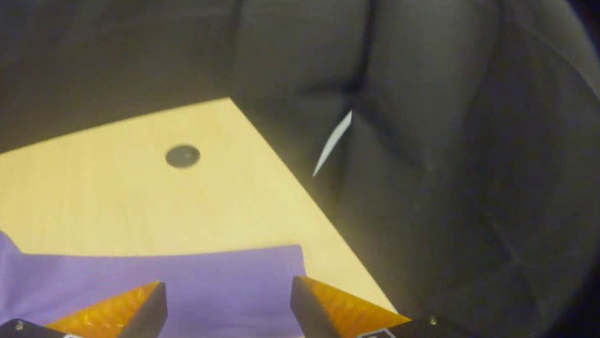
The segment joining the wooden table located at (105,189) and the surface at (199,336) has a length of 24.7 cm.
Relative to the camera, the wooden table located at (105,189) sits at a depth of 28.4 cm.
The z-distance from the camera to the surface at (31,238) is 19.5 cm.
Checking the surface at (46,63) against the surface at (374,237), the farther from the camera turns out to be the surface at (374,237).
